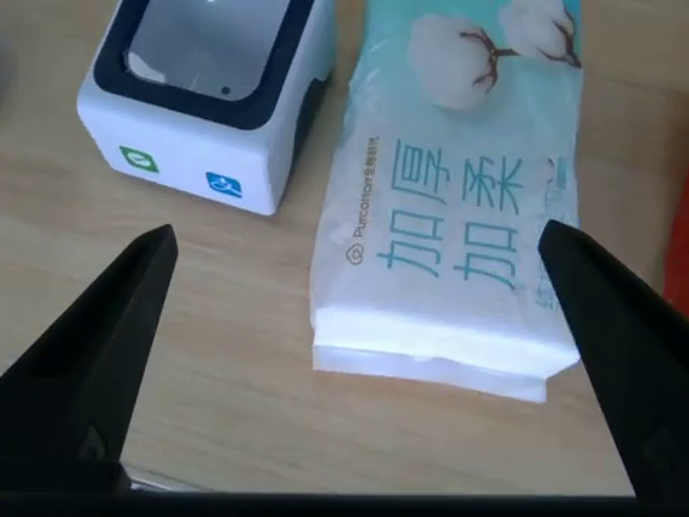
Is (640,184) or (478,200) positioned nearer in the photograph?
(478,200)

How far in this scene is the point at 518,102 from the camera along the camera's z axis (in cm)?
20.1

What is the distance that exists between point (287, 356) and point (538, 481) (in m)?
0.129

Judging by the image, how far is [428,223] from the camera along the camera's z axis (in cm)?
18.5

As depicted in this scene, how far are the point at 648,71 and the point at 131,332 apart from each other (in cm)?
32.7

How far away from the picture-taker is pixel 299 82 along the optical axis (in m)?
0.211

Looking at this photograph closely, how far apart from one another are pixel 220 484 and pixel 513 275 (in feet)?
0.512

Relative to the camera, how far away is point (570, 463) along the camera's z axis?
8.64 inches

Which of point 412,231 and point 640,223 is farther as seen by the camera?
point 640,223

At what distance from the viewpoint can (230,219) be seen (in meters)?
0.246

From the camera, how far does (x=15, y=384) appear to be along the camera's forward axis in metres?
0.071

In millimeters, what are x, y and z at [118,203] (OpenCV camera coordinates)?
(-121, -30, 246)

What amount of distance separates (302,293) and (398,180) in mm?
81

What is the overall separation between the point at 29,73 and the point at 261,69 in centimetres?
16.9

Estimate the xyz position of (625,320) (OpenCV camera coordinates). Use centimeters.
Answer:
(5.4, 1.2, 9.2)

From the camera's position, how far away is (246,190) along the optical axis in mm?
225

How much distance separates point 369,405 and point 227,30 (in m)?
0.183

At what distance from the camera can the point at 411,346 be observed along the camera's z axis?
19.3cm

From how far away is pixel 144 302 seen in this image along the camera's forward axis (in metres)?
0.098

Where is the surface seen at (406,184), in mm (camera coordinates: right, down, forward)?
(25, -29, 188)

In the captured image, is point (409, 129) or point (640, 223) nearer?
point (409, 129)
